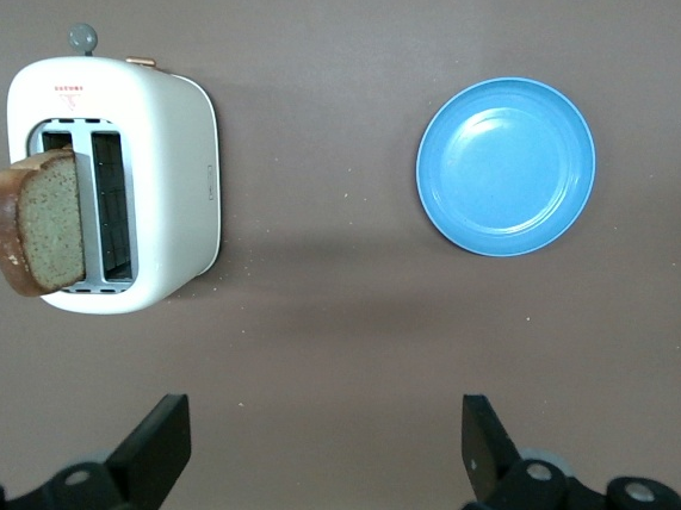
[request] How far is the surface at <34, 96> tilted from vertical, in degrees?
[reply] 89
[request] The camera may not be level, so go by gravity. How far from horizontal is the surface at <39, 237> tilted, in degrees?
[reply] 85
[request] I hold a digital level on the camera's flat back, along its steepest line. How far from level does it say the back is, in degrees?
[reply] 14
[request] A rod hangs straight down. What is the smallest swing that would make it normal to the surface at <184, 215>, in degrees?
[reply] 89
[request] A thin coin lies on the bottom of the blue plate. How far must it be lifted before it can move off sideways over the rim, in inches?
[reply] 0.5
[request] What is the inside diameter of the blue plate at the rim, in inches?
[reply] 7.4
